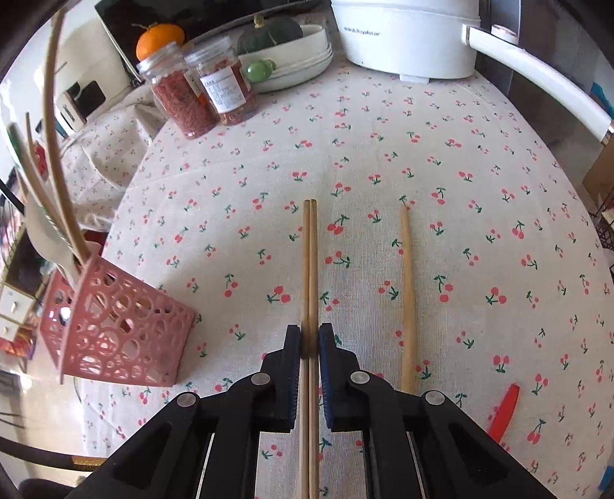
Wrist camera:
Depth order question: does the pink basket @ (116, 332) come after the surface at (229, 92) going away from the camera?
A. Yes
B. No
B
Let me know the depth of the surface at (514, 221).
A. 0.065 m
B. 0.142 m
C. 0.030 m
B
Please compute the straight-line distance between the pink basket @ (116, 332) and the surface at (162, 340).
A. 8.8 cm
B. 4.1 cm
B
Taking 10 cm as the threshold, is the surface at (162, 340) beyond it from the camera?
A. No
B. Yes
B
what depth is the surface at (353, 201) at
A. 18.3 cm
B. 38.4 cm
A
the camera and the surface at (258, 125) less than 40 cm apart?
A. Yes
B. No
A
